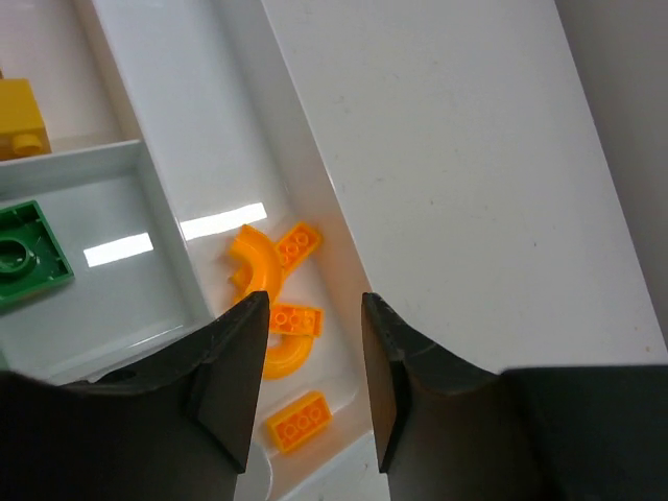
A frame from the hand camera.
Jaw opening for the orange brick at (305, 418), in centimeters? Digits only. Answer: 1.9
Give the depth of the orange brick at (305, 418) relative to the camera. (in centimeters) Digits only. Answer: 20.8
